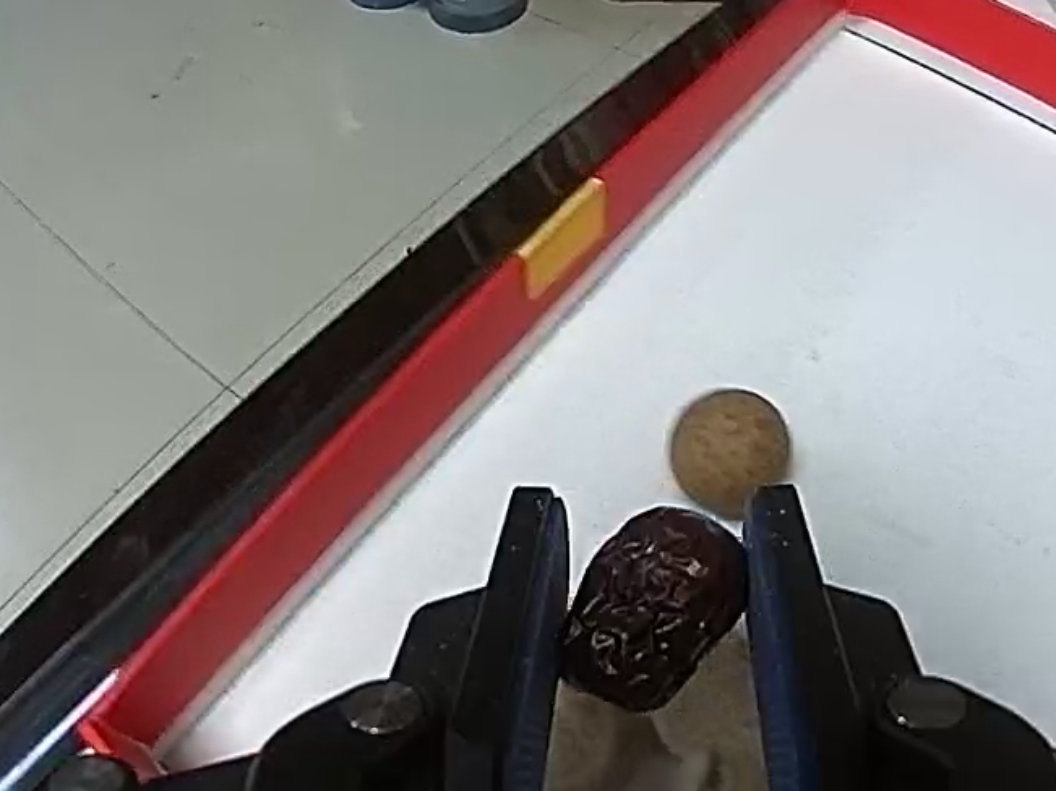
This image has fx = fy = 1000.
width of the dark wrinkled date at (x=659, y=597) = 0.02 m.
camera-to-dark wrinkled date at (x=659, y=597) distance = 0.11 m.
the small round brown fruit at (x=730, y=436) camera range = 0.17 m.
